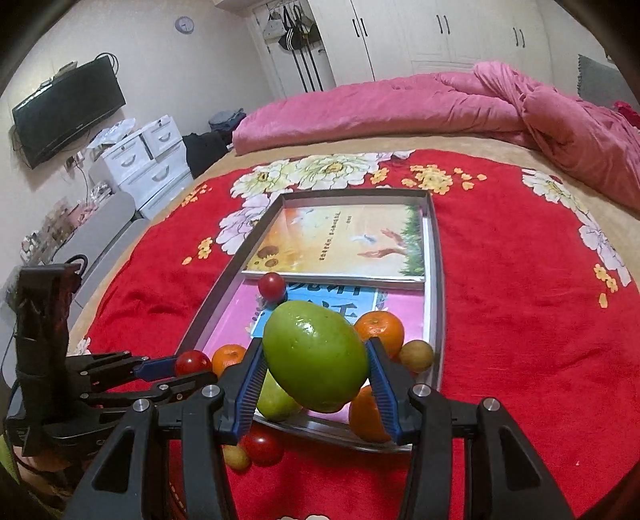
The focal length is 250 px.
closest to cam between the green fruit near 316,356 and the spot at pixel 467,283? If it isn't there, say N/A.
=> the green fruit near 316,356
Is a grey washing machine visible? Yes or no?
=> no
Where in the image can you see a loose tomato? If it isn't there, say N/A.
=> 262,446
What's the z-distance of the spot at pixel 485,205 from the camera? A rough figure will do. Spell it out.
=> twenty-six centimetres
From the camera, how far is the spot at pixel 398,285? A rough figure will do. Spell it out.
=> twenty-three centimetres
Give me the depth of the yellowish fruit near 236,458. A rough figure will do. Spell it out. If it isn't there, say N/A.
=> fifteen centimetres
